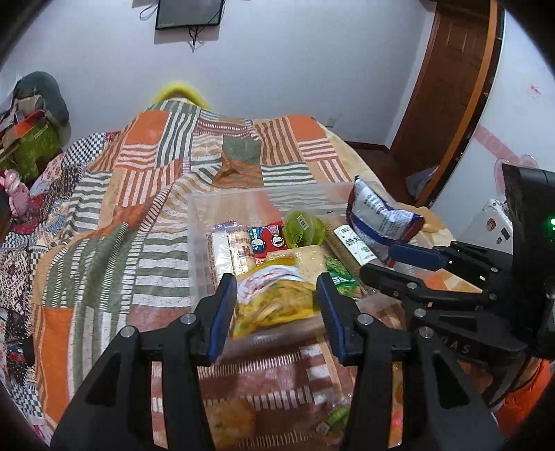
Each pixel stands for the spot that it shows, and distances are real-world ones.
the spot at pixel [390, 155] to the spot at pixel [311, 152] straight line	204.8 centimeters
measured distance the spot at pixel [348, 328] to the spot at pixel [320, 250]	13.0 centimeters
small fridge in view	No
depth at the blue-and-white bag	22.6 centimeters
